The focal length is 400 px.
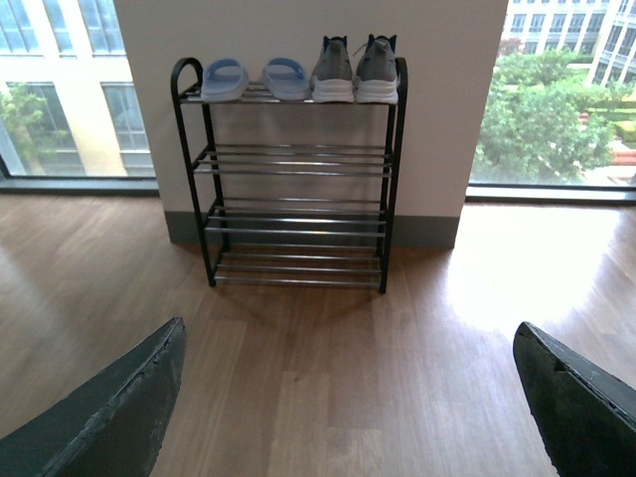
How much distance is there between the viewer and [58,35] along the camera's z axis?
145.5 centimetres

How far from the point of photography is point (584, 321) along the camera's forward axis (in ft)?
3.352

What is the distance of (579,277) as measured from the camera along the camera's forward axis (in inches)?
46.33

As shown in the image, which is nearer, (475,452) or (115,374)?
(115,374)

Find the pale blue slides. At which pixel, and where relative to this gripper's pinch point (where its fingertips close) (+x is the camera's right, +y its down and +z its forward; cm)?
[287,85], offset (-7.6, -37.5, 78.2)

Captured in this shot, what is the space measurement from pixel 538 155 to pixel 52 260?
1839 mm

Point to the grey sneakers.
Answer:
[376, 72]

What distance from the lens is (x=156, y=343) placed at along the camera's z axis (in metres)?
0.086

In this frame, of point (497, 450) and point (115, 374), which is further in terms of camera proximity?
point (497, 450)

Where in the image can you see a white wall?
[299,26]

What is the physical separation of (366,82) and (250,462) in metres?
0.777

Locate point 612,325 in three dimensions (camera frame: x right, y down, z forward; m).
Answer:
(0.758, 0.212, 1.009)

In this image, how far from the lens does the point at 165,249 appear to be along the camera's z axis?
1317mm

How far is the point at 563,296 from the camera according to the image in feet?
3.626

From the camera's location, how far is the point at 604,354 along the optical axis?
93.1cm

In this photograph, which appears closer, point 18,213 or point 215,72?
point 215,72

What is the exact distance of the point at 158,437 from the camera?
86mm

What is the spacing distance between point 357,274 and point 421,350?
0.329 meters

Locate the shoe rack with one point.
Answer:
[292, 175]

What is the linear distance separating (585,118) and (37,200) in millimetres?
2250

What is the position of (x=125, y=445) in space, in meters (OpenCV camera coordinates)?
(-0.036, 0.038, 0.074)
